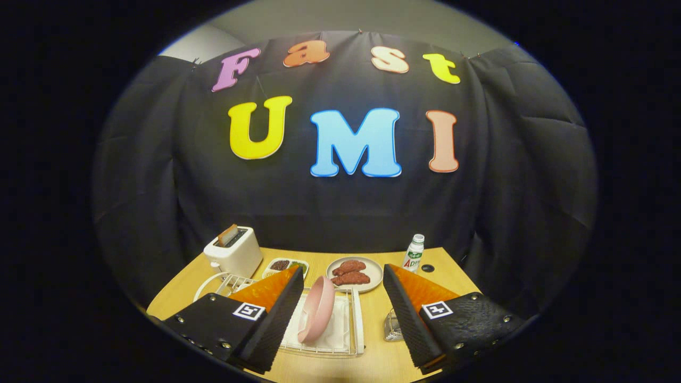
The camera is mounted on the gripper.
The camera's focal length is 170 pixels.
distance from camera to the spot at pixel <386, 324>? Answer in m. A rough figure will do.
About 0.31 metres.
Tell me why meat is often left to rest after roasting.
So it keeps its juices
How far is it from the spot at pixel <374, 162> over to the spot at pixel <422, 228>? Answer in m. A rough figure will do.
Close to 0.39 metres.
which is nearer, the spot near <357, 324> or the spot at pixel <422, 228>
The spot near <357, 324> is nearer the lens.
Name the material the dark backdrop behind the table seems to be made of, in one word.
Fabric
Camera-to-spot at pixel <273, 136> range? Answer in m. A rough figure will do.
0.60 metres.
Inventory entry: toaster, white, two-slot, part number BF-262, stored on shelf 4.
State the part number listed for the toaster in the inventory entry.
The part number listed for the toaster is BF-262.
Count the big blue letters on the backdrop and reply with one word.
One
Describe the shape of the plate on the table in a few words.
Round and flat
